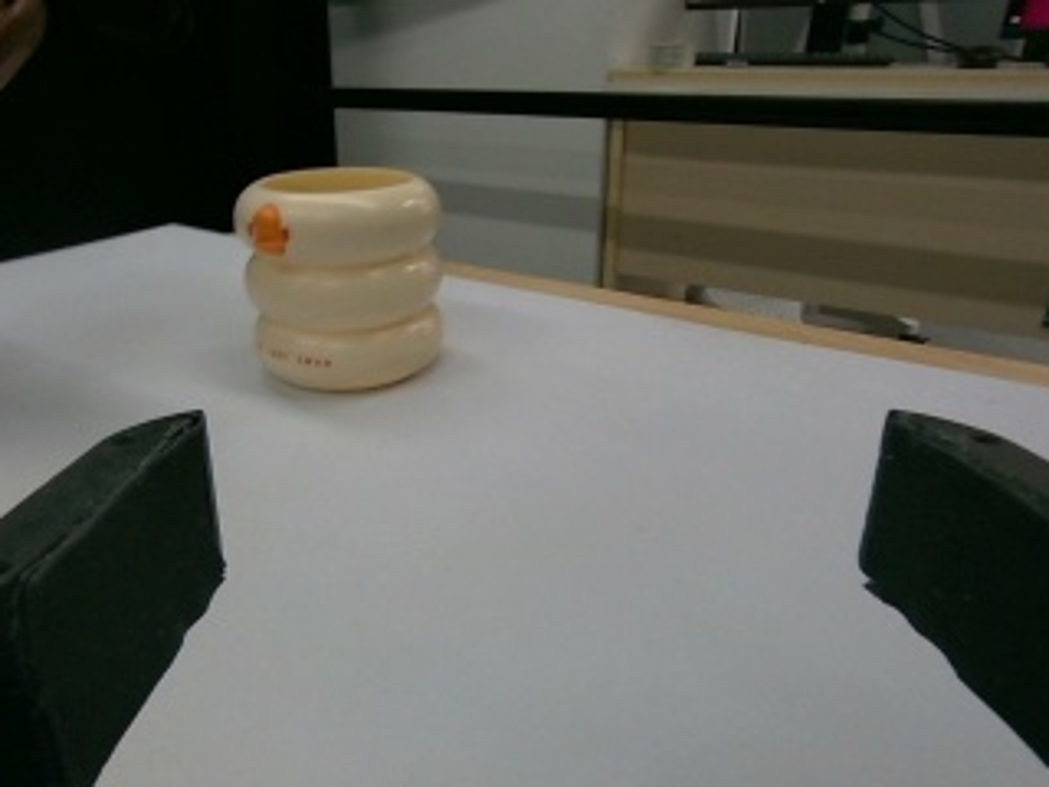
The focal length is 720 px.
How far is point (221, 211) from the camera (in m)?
1.655
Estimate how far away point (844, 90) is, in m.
1.181
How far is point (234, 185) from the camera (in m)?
1.665
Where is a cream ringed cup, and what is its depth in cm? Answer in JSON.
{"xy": [342, 280], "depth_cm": 33.8}
